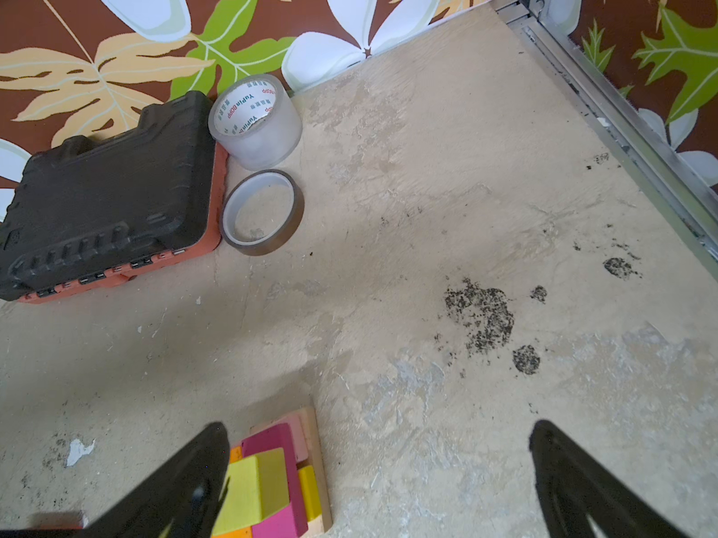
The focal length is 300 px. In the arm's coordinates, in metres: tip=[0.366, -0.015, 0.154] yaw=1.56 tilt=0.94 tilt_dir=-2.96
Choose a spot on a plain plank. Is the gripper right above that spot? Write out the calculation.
Plain plank: pixel (323, 484)
Spot straight below the gripper: (425, 429)
Gap right in the image ~ -0.076 m
Gap up in the image ~ -0.033 m
Image right, in the arm's axes = (cos(yaw), sin(yaw)) = (cos(1.56), sin(1.56)) = (0.011, 1.000)
Image up, in the arm's axes = (-sin(yaw), cos(yaw)) = (-1.000, 0.011)
Move = gap right * image right + gap up * image up = -0.076 * (0.011, 1.000) + (-0.033) * (-1.000, 0.011) = (0.032, -0.076) m
Goal = tip + move = (0.366, -0.015) + (0.032, -0.076) = (0.398, -0.091) m
Length of the move = sqrt(0.032**2 + (-0.076)**2) = 0.082 m
Lined up (within 0.02 m)? 0.082 >= 0.02, so no
